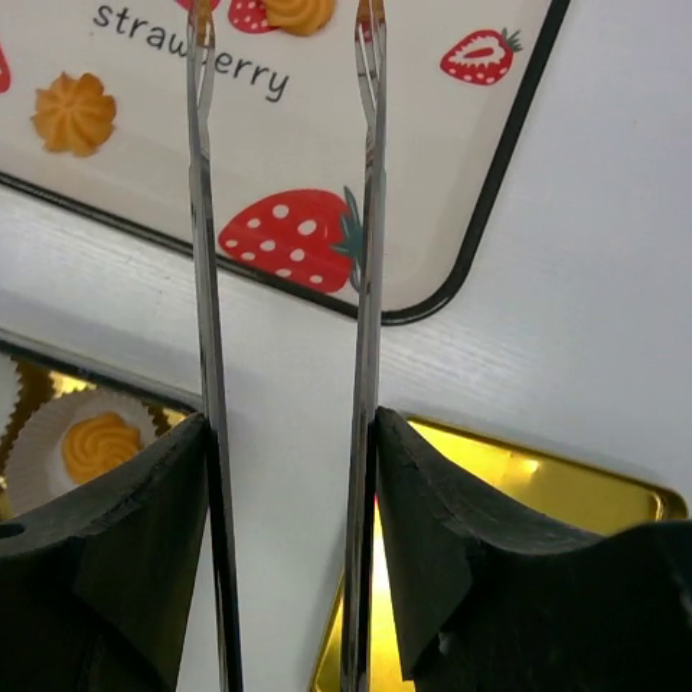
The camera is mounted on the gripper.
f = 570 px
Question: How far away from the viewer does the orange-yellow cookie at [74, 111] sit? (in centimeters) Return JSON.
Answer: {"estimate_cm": 29.8}

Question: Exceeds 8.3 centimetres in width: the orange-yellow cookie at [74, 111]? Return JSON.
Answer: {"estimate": false}

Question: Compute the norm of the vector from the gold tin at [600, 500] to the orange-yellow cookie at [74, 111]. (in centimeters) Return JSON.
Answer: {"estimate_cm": 35.6}

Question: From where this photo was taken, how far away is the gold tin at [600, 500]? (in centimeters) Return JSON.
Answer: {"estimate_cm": 31.6}

